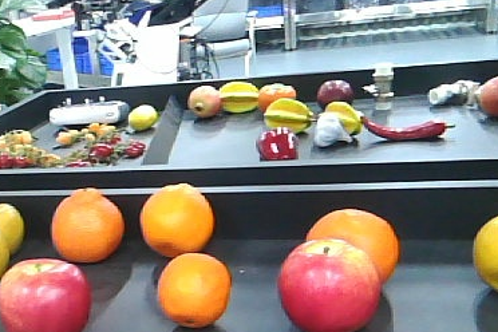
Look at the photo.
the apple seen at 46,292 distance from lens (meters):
0.64
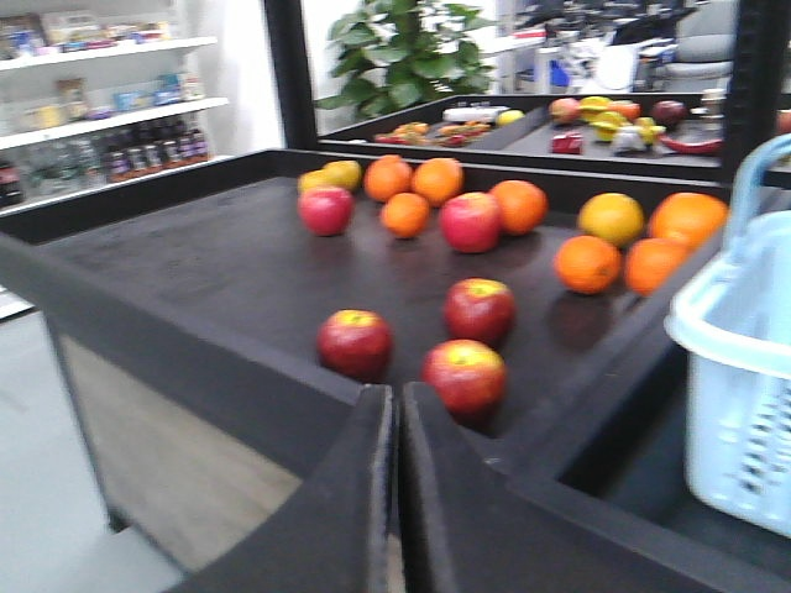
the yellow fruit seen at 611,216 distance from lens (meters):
0.85
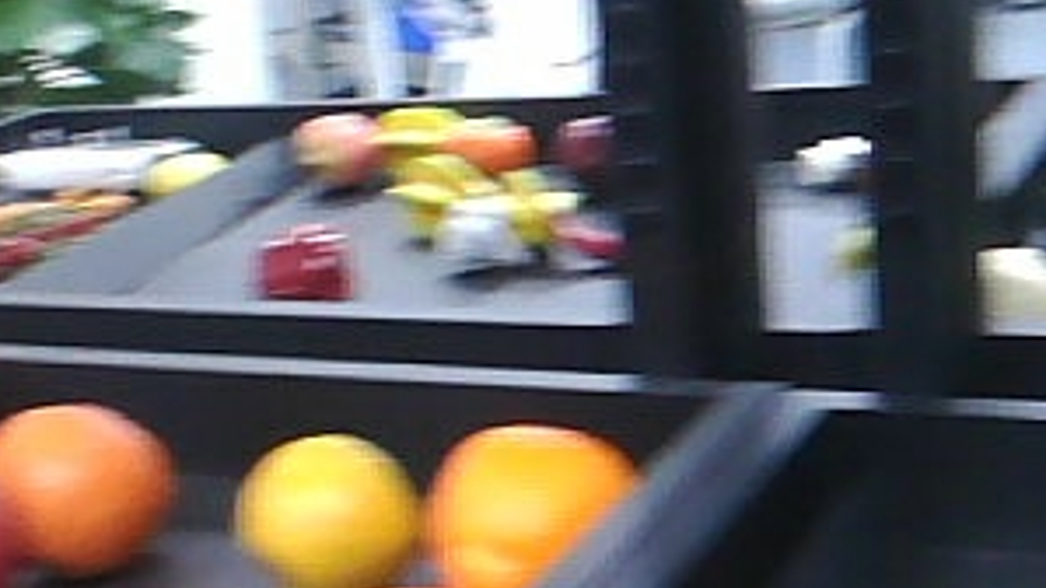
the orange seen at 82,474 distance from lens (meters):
0.87
